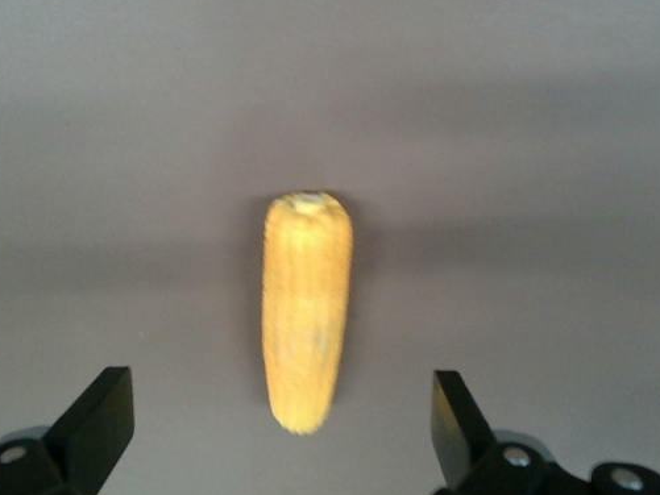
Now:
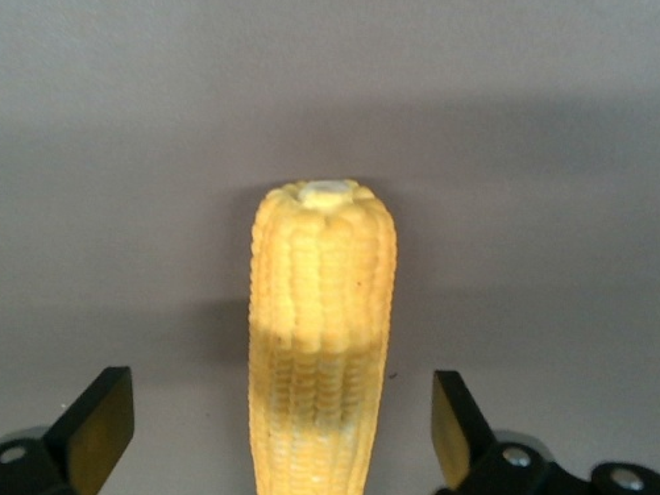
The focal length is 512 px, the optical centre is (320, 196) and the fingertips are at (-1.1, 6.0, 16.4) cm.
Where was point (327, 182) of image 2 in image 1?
[309, 195]
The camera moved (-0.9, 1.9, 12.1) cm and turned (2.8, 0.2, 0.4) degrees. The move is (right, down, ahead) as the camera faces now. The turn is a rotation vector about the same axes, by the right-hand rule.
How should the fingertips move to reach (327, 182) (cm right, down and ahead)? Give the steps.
Same point in image 1: (309, 195)
Lens distortion: small
Corrected for the turn = (309, 195) rotated by (-2.8, -0.2, -0.4) degrees = (307, 220)
Parallax in y = 220 − 182 = 38 px
Pixels from centre = 220 − 196 = 24 px
Depth = (focal length × move down − pixels from centre × move ahead) / parallax = (512 × 1.9 − 24 × 12.1) / 38 = (972.8 − 290.4) / 38 = 682.4 / 38 = 18.0 cm
Right of the camera = (x − centre x) × depth / focal length = (327 − 320) × 18.0 / 512 = 0.2 cm
Down from the camera = (y − centre y) × depth / focal length = (182 − 196) × 18.0 / 512 = -0.5 cm
Offset = (right, down, depth) − fingertips = (0.2, -0.5, 18.0) − (-1.1, 6.0, 16.4) = (1.3, -6.5, 1.6) cm
Is that point where the fingertips would close? no
